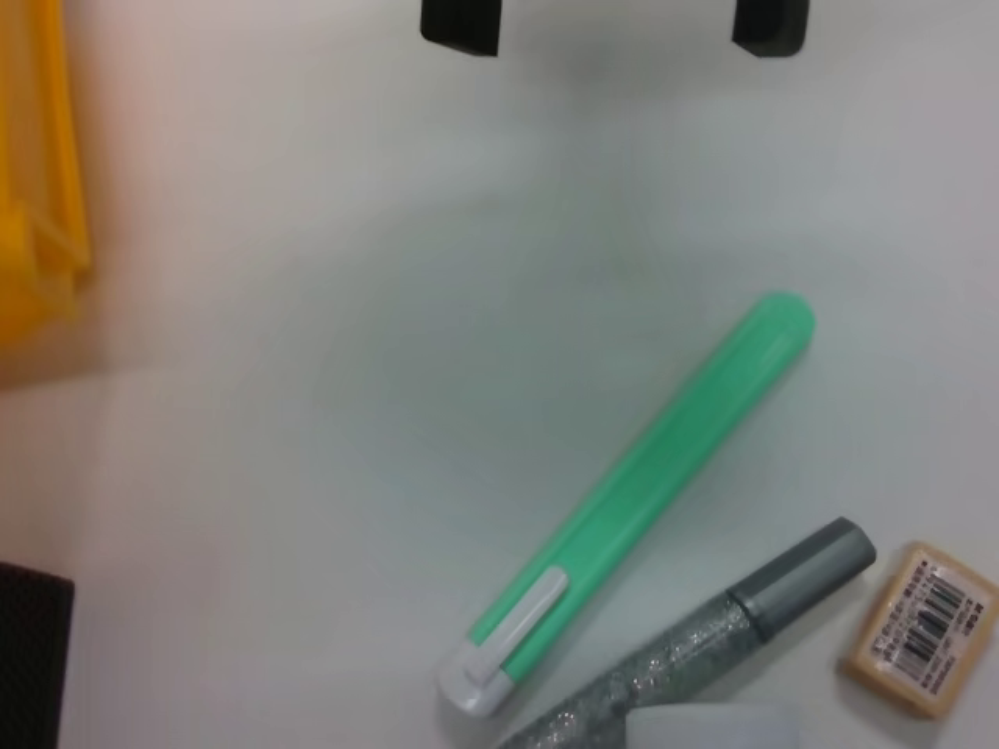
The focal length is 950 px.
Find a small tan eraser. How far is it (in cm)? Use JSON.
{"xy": [921, 628], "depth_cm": 20.1}
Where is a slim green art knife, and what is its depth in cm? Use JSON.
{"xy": [640, 509], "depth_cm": 22.5}
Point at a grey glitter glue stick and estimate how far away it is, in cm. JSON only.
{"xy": [701, 663], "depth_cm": 20.8}
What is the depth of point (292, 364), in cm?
25.4
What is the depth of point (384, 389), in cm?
25.0
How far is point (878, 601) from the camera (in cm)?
22.5
